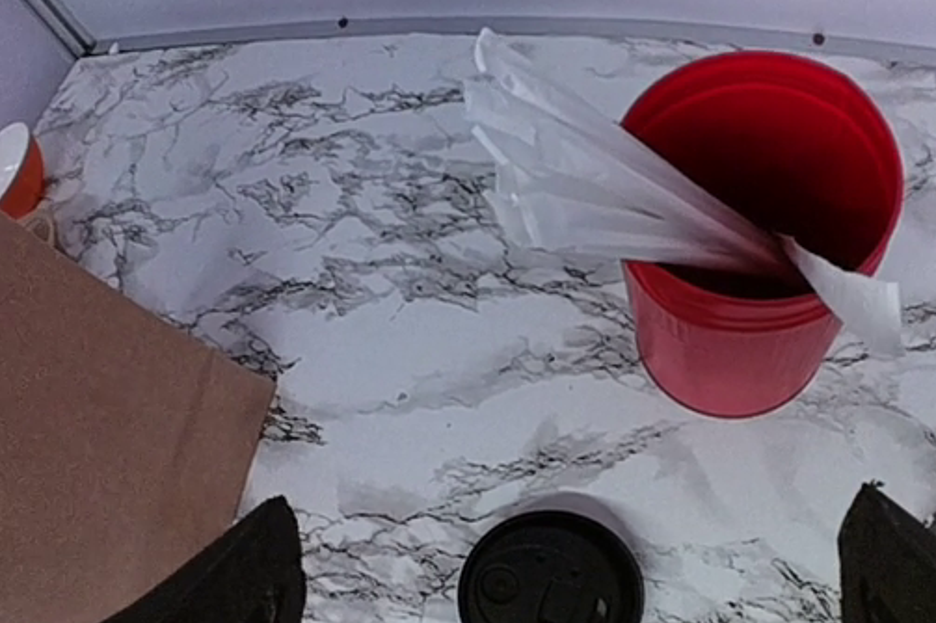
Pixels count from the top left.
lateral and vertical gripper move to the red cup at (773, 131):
Right 0.086 meters, up 0.008 meters
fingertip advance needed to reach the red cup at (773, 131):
0.182 meters
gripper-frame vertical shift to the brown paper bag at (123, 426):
Down 0.109 meters
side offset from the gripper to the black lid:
Left 0.007 meters
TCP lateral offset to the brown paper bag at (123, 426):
Left 0.211 meters
